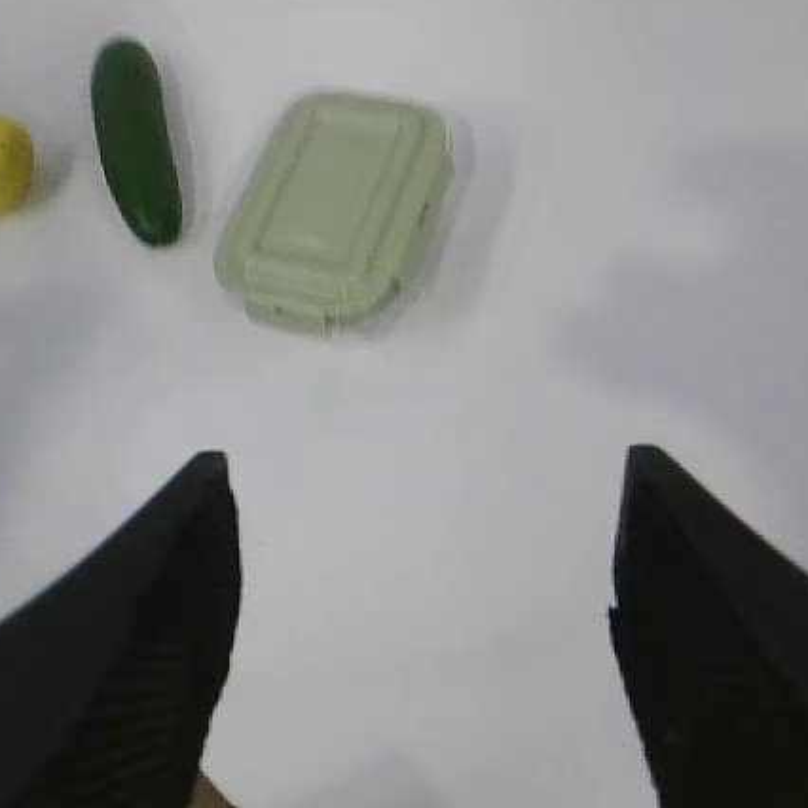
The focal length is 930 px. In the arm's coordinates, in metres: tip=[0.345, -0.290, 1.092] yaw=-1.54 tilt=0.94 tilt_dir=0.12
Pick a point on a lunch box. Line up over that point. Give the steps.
Lunch box: at (334, 211)
Going straight down, the gripper lands at: (509, 743)
Offset right in the picture: about -0.074 m
Offset up in the picture: about 0.254 m
Picture right, in the arm's axes = (cos(yaw), sin(yaw)) = (cos(-1.54), sin(-1.54)) = (0.031, -1.000)
Picture up, in the arm's axes = (-sin(yaw), cos(yaw)) = (1.000, 0.031)
Move = offset right * picture right + offset up * picture up = -0.074 * (0.031, -1.000) + 0.254 * (1.000, 0.031) = (0.252, 0.082) m
New position = tip + move = (0.345, -0.290) + (0.252, 0.082) = (0.597, -0.208) m
Length of the move = sqrt(0.252^2 + 0.082^2) = 0.265 m
Lined up to begin with (within 0.02 m)? 0.265 >= 0.02, so no
